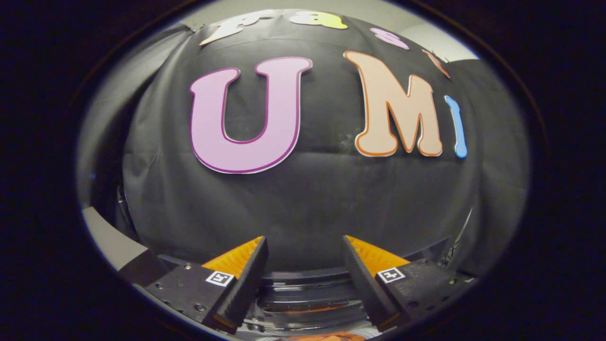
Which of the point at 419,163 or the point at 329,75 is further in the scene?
the point at 419,163

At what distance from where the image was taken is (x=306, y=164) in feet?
0.949

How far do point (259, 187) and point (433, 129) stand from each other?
1.597 ft

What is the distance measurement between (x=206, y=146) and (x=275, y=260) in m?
0.353

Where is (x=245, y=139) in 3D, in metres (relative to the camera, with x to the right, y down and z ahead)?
(-0.121, -0.086, 0.280)

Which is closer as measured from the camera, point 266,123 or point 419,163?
point 266,123

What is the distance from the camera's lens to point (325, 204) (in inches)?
12.20

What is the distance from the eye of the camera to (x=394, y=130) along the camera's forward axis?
28.1 cm

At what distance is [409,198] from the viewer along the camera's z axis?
0.330m

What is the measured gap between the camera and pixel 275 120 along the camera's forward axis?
265 millimetres

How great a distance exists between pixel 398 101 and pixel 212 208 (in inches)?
20.42

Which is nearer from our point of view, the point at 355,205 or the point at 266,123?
the point at 266,123

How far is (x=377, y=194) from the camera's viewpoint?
0.315 metres

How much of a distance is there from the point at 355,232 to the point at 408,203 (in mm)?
165

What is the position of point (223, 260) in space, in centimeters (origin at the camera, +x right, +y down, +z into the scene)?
(-6.2, 7.2, 8.8)

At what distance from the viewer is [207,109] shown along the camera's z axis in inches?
10.42

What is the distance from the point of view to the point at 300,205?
30.9 cm

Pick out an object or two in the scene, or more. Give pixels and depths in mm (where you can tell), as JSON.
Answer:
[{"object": "black cloth wall", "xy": [303, 199], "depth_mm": 305}, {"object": "washing machine", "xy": [307, 303]}]
